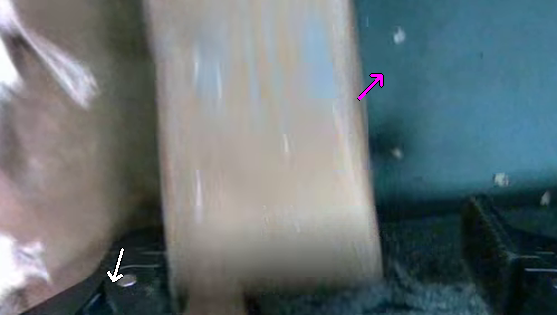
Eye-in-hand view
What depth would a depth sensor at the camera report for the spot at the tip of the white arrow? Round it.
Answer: around 0.11 m
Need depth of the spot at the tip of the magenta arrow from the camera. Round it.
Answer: around 0.21 m
